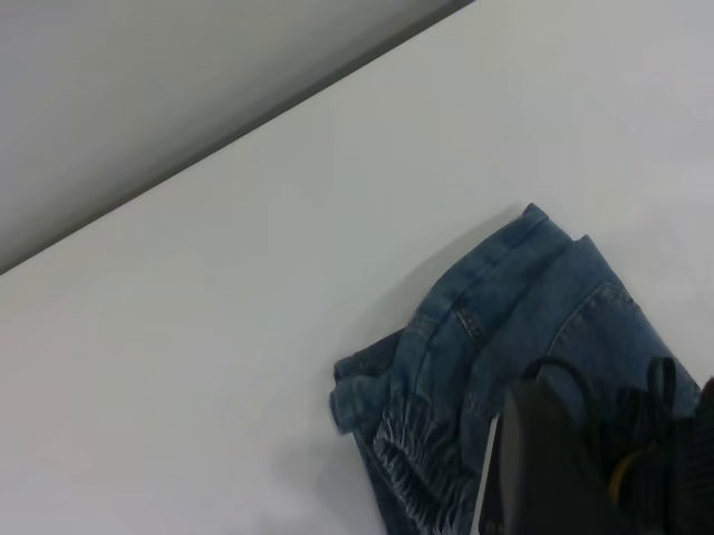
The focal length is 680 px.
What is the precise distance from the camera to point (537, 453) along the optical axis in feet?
0.327

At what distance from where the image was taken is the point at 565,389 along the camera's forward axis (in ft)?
1.399

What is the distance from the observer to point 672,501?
0.399 feet

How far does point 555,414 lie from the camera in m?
0.112

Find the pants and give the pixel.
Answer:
(501, 322)

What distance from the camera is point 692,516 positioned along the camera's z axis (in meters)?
0.112
